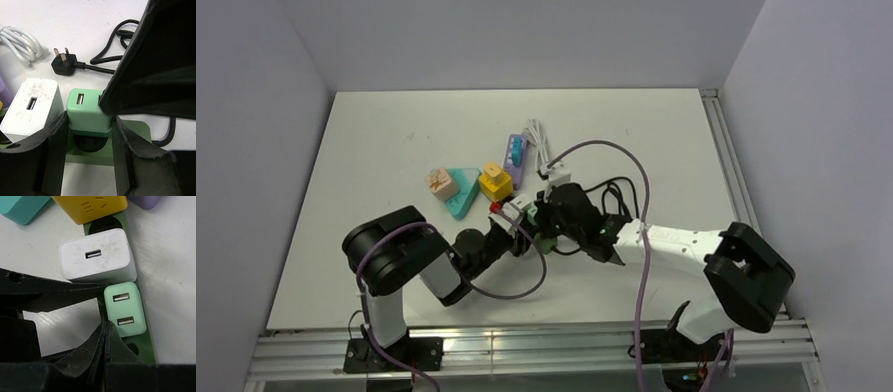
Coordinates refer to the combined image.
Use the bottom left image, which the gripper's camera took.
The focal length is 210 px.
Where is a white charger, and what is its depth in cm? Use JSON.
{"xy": [94, 260], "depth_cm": 15.7}
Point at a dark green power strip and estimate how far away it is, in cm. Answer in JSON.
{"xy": [144, 343], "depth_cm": 20.0}
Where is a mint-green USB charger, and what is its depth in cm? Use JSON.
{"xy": [124, 314], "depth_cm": 15.8}
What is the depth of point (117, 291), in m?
0.161
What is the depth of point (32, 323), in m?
0.184
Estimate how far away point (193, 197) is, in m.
0.233
